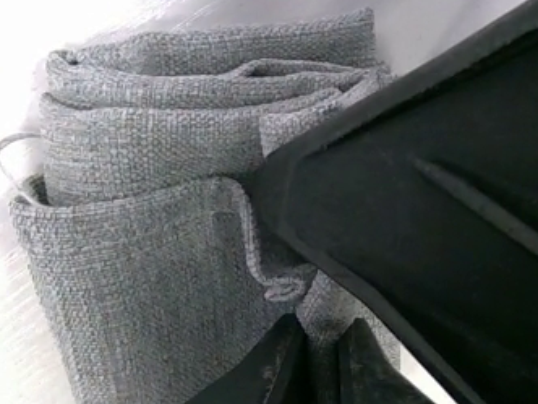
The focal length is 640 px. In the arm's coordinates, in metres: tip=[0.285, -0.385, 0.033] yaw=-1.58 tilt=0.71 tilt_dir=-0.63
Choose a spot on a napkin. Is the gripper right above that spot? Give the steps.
Napkin: at (151, 265)
Spot straight below the gripper: (323, 326)
Error right in the image ≈ -0.037 m
Error up in the image ≈ 0.021 m
Image right, in the arm's axes = (cos(yaw), sin(yaw)) = (cos(-1.58), sin(-1.58)) = (-0.009, -1.000)
Image up, in the arm's axes = (-sin(yaw), cos(yaw)) = (1.000, -0.009)
Move = error right × image right + error up × image up = -0.037 × (-0.009, -1.000) + 0.021 × (1.000, -0.009) = (0.021, 0.037) m
Target = tip + move = (0.285, -0.385) + (0.021, 0.037) = (0.306, -0.348) m
Length of the move = √(0.021² + 0.037²) = 0.043 m
Lined up (within 0.02 m)? 0.043 ≥ 0.02, so no
